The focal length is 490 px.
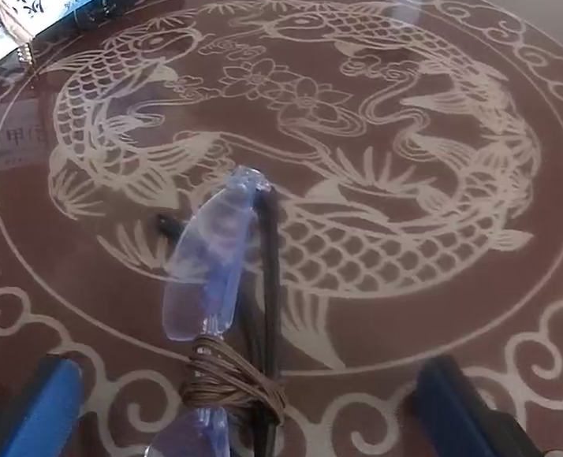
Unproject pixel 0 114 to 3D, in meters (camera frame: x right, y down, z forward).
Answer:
(-0.135, -0.056, 0.202)

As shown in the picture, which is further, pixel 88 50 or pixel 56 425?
pixel 88 50

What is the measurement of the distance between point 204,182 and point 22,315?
78 millimetres

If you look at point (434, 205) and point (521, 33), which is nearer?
point (434, 205)

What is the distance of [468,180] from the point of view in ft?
0.553

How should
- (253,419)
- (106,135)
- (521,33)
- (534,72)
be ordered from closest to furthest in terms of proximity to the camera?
(253,419) < (106,135) < (534,72) < (521,33)

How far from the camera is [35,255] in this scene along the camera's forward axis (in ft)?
0.493

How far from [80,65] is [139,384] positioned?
0.567 feet

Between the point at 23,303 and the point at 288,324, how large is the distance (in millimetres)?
84

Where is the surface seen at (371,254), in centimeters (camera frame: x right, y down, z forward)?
(2.8, 0.8, 14.9)

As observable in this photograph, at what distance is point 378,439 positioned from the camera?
0.373 feet

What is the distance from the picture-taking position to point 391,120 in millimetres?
189

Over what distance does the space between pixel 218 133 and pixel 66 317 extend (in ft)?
0.298

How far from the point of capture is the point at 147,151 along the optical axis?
18.0 cm

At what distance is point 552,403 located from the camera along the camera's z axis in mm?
116

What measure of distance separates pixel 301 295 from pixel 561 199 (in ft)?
0.351

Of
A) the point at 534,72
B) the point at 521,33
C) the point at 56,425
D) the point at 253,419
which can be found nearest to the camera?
the point at 56,425

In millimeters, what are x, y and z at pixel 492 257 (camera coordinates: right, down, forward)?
(69, 9, 147)

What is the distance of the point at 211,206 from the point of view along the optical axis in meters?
0.157

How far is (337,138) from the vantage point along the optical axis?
0.597 feet

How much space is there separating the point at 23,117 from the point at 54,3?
0.060 m

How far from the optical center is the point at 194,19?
248 mm

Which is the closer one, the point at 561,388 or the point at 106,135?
the point at 561,388
